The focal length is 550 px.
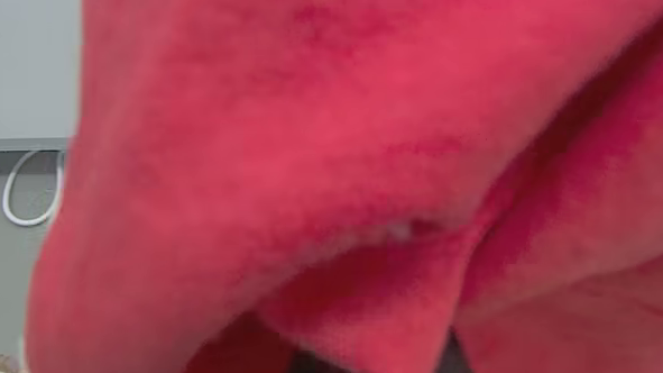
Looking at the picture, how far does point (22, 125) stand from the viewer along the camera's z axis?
727mm

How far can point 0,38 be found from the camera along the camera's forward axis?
2.115ft

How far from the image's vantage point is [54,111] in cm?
71.8

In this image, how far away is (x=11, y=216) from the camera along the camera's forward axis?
74.4 centimetres

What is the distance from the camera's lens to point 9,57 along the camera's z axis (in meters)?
0.662

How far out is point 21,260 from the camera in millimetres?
695
